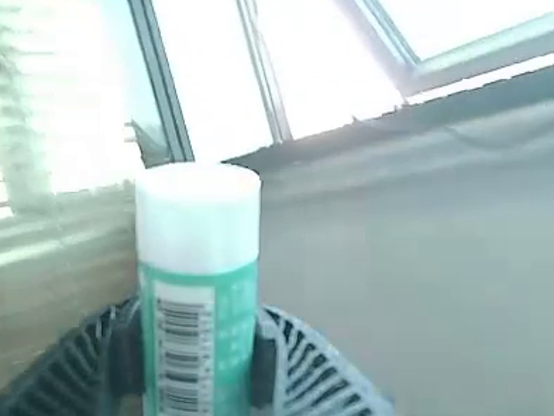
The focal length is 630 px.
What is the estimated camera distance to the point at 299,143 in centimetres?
62.1

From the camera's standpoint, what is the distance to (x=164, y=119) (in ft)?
2.68

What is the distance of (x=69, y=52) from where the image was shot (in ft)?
2.51

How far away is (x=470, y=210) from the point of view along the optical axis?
0.55 metres

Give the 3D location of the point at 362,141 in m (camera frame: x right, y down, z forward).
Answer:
(0.076, -0.059, 0.566)

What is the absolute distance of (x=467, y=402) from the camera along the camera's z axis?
1.946 ft

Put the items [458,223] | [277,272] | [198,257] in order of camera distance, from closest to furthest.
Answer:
1. [198,257]
2. [458,223]
3. [277,272]

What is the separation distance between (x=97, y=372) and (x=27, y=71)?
0.71 meters

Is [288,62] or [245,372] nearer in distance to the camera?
[245,372]

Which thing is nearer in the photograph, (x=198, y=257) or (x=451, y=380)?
(x=198, y=257)

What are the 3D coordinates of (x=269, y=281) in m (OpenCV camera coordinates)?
(-0.009, 0.088, 0.766)

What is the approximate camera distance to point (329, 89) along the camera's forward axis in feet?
2.78

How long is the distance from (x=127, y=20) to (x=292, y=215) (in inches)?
13.50

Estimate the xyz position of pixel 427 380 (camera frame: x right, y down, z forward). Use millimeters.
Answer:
(143, 164, 624)

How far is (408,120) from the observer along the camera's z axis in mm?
523

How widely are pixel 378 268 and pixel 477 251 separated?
11.1 cm

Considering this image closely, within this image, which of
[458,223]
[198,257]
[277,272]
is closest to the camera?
[198,257]

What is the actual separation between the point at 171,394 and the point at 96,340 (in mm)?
17

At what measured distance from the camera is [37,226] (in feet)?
2.35

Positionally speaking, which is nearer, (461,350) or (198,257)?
(198,257)

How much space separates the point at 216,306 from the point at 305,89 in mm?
776

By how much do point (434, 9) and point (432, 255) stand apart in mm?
346

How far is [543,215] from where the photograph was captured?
501 millimetres
